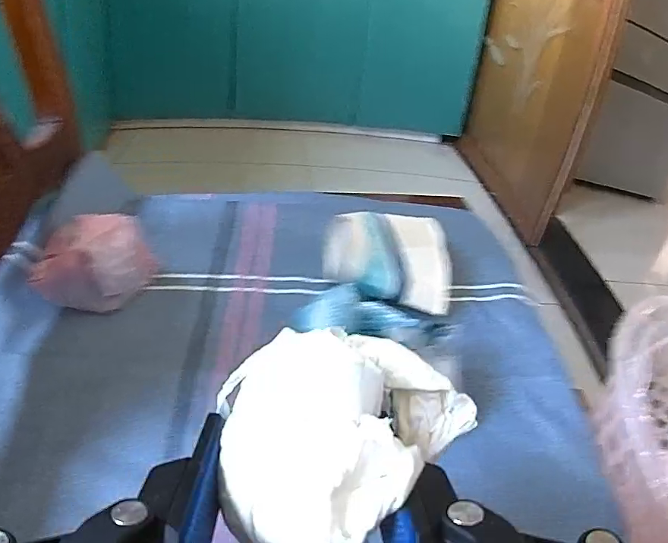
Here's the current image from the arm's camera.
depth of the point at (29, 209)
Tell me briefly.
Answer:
That's 0.291 m.
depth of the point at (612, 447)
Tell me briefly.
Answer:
That's 0.257 m.
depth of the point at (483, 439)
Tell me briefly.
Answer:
That's 0.262 m.
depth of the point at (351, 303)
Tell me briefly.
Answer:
That's 0.303 m.
